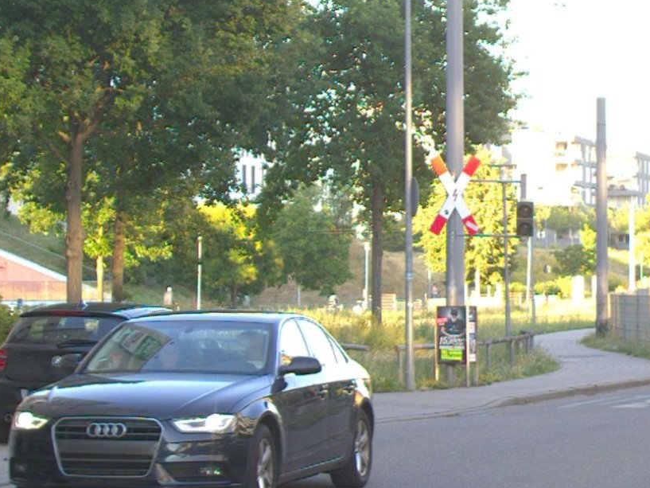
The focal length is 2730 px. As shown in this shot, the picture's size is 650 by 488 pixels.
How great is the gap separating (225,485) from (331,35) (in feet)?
110

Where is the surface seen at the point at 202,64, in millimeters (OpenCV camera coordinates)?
(-2229, -3247, 49778)

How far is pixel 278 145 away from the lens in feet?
202

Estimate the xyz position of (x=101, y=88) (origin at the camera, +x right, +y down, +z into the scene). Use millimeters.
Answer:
(-3989, -2742, 48710)

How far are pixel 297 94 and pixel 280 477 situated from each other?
1643 inches

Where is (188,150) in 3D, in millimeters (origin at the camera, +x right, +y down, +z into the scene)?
(-2607, -1765, 52353)

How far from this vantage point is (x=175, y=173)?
53.3 m

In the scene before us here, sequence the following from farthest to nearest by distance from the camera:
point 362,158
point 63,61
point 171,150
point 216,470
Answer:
point 362,158
point 171,150
point 63,61
point 216,470

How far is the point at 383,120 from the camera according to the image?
62.6 metres

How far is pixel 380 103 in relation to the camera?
62.9 metres

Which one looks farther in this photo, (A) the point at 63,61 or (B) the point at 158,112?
(B) the point at 158,112

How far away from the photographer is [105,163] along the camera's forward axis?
51.8m

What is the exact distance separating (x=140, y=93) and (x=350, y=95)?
597 inches

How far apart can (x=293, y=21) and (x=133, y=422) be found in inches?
1288

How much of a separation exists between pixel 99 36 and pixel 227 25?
2.53m

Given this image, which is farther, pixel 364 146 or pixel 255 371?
pixel 364 146

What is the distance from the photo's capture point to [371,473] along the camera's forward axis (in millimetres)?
21876

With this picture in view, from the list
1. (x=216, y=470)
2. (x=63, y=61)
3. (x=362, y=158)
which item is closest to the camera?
(x=216, y=470)

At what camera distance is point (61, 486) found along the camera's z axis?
19443 mm

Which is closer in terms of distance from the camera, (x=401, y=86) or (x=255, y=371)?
(x=255, y=371)

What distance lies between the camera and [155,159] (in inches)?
2091

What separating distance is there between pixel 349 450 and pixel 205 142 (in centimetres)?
3202

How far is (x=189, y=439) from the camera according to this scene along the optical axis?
61.2 feet
